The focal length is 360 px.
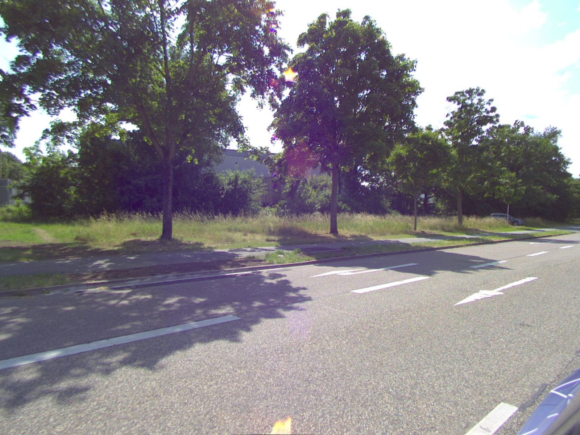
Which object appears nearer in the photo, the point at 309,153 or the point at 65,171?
the point at 309,153

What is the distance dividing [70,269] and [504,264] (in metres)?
12.8

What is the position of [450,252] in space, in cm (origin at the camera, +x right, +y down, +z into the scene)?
(677, 143, 1558)

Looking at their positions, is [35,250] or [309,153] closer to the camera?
[35,250]

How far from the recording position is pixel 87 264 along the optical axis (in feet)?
30.0

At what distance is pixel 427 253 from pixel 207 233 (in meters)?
9.61

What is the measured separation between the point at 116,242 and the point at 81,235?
2.11 metres

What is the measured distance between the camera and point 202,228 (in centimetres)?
1865

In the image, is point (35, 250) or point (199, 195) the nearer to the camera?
point (35, 250)

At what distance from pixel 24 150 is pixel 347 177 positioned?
31955 mm

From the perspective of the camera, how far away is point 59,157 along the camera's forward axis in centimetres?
2675

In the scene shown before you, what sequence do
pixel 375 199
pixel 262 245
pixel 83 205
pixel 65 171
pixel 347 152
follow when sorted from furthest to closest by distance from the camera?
1. pixel 375 199
2. pixel 65 171
3. pixel 83 205
4. pixel 347 152
5. pixel 262 245

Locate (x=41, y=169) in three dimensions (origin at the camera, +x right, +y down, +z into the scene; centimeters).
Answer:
(-1947, -358, 2723)

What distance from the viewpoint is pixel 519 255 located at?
49.6 feet

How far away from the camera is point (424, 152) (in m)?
28.5

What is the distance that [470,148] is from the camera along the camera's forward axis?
35134mm

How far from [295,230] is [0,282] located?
49.2 feet

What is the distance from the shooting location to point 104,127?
16.9 meters

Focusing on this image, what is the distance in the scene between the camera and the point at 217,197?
34.3m

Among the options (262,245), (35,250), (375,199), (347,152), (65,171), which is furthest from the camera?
(375,199)

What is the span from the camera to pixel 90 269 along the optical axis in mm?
8653

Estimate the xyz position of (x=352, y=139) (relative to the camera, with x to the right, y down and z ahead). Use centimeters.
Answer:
(306, -367, 1778)

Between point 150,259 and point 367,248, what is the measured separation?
883 cm
